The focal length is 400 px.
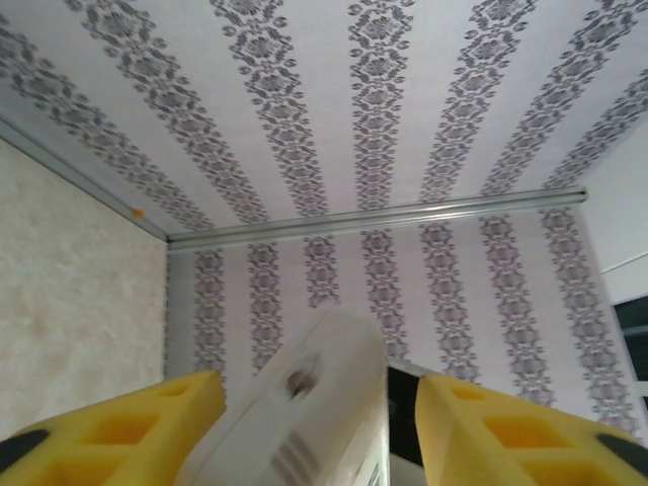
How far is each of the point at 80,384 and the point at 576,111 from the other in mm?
867

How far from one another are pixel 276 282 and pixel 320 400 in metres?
0.853

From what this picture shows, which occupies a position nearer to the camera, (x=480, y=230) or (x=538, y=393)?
(x=538, y=393)

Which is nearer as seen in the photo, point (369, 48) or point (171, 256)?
point (369, 48)

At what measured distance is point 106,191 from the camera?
0.732 meters

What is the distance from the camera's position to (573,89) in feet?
1.896

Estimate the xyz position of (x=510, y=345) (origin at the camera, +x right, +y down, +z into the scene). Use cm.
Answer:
(40.2, 20.6, 82.2)

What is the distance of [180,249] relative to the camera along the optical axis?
3.171ft

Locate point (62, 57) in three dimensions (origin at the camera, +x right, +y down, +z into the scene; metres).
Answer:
(-0.281, -0.209, 0.434)

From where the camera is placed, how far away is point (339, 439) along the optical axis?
77 mm

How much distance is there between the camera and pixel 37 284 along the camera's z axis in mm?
518

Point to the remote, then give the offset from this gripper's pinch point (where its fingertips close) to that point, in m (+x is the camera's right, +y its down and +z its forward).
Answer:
(324, 406), offset (0.001, -0.004, -0.019)

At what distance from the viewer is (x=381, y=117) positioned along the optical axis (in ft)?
1.964

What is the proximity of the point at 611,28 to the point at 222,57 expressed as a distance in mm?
465

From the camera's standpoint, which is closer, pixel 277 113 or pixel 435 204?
pixel 277 113

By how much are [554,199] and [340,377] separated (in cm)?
97.1

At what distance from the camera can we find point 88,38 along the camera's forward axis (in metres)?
0.416

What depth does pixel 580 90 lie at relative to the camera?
580mm
